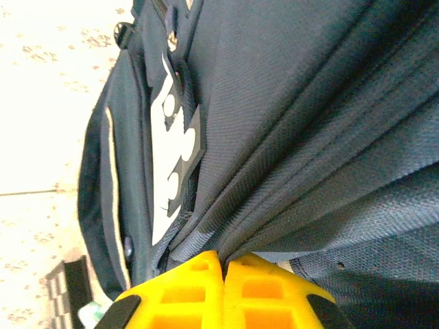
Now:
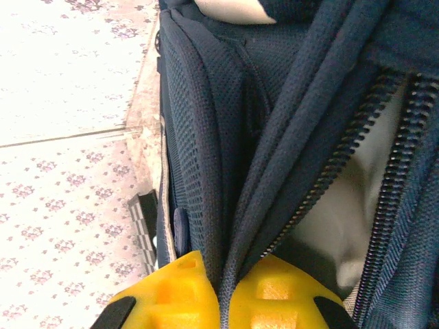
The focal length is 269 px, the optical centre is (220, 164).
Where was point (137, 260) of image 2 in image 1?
out of view
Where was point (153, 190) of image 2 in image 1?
[83, 257]
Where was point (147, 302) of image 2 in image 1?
on the gripper
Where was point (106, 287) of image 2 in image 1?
out of view
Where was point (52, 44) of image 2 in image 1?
out of view
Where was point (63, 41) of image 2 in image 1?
[6, 88]
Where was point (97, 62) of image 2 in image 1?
[39, 115]
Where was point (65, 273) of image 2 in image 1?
out of view
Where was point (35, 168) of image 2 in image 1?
out of view
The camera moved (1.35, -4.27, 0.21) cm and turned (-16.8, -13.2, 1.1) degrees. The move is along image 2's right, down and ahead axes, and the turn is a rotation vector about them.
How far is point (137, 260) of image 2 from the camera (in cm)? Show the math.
In image 1: out of view, so can't triangulate
Depth ≈ 79.1 cm
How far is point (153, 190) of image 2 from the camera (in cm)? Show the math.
In image 1: (83, 257)
Lens distortion: small
Corrected for the turn = (83, 257) rotated by (16.8, 13.2, -1.1) degrees = (160, 172)
Disparity in y = 172 - 190 = -18 px
Pixels from centre = 172 - 164 = 8 px
Depth = (focal length · move down - pixels from centre · move ahead) / disparity = (269 · (-4.27) - 8 · 0.21) / (-18) = (-1148.63 - 1.68) / (-18) = -1150.31 / (-18) = 63.9 cm
